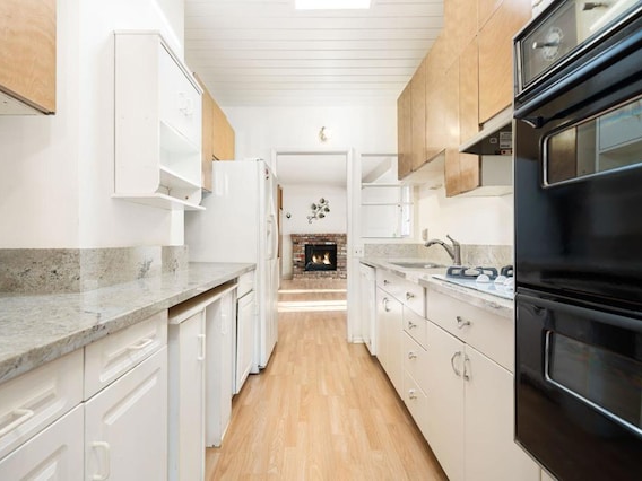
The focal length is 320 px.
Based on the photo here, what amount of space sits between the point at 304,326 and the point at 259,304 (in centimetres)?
153

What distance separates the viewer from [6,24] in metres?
0.81

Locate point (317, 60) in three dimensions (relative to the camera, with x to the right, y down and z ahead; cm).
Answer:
(-4, -149, 267)

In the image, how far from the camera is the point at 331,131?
11.3ft

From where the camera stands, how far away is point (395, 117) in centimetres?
347

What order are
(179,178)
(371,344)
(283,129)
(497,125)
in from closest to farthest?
(497,125)
(179,178)
(371,344)
(283,129)

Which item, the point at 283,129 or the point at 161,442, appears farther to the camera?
the point at 283,129

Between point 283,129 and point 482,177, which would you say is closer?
point 482,177

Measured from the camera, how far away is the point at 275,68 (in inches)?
108

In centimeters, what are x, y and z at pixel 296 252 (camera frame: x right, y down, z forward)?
(-64, 31, 839)

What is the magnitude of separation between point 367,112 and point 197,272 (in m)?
2.57

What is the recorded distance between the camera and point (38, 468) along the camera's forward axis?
520 mm

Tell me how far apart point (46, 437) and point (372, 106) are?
3.56 meters

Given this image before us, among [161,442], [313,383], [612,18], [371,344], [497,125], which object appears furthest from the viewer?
[371,344]

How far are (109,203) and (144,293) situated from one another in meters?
0.46

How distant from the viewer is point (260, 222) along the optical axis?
8.29ft

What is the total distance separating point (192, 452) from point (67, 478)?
688 millimetres

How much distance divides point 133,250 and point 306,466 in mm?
1277

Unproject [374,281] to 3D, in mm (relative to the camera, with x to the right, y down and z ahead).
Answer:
(470, 364, 2855)

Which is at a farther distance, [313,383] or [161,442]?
[313,383]

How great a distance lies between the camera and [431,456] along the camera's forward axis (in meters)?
1.59

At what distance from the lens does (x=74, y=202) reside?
111cm

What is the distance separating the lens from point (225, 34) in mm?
2348
